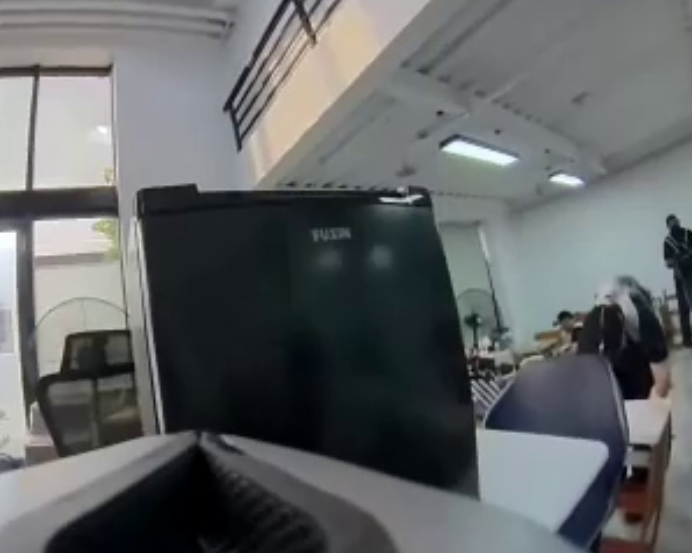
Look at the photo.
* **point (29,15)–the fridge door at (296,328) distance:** 4.57 m
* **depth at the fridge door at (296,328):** 0.36 m
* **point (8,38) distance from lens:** 2.13 m
